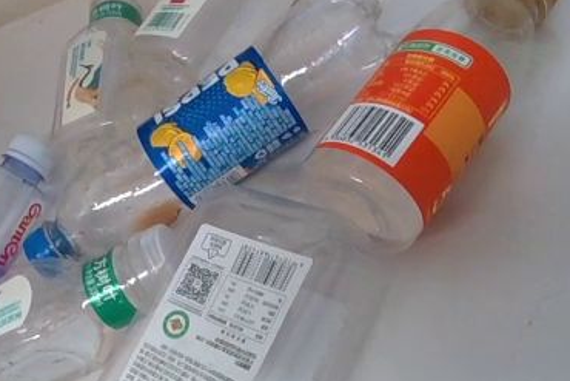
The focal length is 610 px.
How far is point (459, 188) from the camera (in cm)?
28.7
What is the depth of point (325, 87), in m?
0.311
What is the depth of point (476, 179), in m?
0.284
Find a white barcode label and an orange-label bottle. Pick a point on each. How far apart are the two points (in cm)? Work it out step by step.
White barcode label: at (384, 131), depth ~ 24.5 cm
Orange-label bottle: at (433, 101), depth ~ 24.7 cm
Offset across the image ~ 2.5 cm
Depth offset = 24.7 - 24.5 = 0.2 cm
Straight-line distance = sqrt(offset across the image**2 + depth offset**2) = sqrt(2.5**2 + 0.2**2) = 2.5 cm
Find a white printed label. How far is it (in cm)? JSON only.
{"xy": [210, 332], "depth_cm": 25.5}
